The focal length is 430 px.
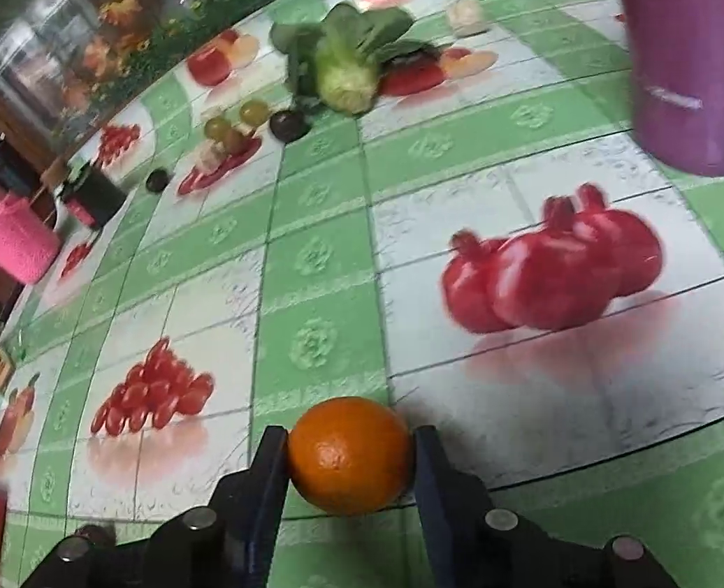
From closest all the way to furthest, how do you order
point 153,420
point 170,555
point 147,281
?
1. point 170,555
2. point 153,420
3. point 147,281

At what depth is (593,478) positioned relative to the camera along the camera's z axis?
0.099 metres

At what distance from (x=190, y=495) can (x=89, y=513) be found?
0.077m

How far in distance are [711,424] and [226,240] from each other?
25.2cm

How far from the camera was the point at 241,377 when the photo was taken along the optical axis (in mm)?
176

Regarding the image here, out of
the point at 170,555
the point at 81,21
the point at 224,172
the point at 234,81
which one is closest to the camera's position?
the point at 170,555

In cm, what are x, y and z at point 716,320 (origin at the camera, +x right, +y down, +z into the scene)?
(11.8, 0.6, 10.6)

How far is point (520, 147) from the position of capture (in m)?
0.192

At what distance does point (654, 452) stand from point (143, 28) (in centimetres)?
138.1

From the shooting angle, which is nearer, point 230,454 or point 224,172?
point 230,454

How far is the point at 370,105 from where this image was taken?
0.276m

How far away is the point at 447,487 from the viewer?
0.085 meters

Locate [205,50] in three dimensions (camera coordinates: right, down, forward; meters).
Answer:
(-0.174, -0.282, 0.412)

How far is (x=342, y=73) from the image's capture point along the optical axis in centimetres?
26.4

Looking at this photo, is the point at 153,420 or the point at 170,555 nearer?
the point at 170,555

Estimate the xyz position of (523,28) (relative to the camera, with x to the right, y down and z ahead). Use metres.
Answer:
(0.129, -0.215, 0.279)

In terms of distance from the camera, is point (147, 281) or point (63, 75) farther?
point (63, 75)

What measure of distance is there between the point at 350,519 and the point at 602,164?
0.580ft

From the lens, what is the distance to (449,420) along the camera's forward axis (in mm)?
129

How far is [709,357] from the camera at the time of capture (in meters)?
0.101

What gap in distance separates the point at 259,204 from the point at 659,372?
0.228 m

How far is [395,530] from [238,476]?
5.4 cm

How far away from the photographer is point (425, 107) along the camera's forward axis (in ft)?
0.819
